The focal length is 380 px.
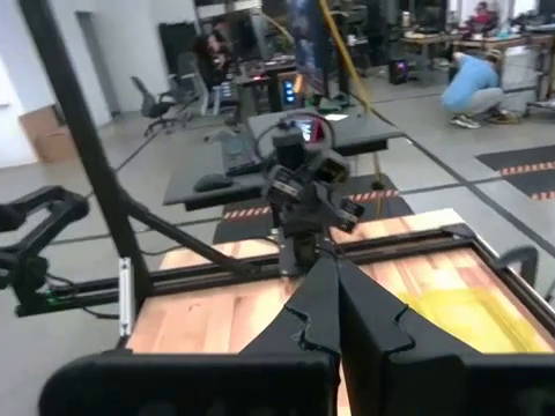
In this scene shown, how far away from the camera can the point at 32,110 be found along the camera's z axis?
5.121 meters

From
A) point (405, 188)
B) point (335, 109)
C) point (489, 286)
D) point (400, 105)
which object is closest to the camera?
point (489, 286)

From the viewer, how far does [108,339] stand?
1.942 metres

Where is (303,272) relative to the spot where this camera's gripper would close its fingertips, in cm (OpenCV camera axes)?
(3.9, 11.9, 69.7)

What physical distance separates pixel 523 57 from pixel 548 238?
3.653 m

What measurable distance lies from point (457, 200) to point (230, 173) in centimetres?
218.4

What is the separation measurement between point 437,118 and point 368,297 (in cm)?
535.8

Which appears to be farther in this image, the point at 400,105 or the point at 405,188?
the point at 400,105

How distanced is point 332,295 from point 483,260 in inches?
31.64

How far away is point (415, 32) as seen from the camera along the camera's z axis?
218.96 inches

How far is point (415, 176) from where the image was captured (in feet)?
10.843

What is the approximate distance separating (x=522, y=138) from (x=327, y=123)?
3.435 m

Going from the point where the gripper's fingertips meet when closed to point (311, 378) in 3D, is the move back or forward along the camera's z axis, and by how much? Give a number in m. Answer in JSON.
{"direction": "back", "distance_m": 0.073}

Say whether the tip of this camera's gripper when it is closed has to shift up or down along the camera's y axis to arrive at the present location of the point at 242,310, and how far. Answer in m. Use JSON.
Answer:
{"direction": "down", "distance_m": 0.183}

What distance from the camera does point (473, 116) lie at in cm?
461.6

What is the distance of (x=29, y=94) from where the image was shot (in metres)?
5.092

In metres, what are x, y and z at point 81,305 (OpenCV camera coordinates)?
(-0.426, 0.213, 0.843)

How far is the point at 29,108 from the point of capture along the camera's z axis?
16.712ft

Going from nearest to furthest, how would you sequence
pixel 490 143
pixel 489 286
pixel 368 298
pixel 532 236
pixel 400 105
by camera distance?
pixel 368 298, pixel 489 286, pixel 532 236, pixel 490 143, pixel 400 105

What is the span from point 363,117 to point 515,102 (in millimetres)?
4333

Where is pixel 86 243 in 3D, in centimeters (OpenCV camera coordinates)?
(-151.4, 28.1, 307.3)

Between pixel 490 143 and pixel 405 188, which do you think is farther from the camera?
pixel 490 143

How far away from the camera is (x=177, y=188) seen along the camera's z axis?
4.005 feet

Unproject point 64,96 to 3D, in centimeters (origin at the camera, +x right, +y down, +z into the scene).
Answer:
(-35.5, -18.7, 64.9)

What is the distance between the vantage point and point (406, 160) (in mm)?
3678

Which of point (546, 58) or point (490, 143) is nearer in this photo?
point (490, 143)

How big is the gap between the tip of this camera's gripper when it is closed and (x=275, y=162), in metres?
0.584
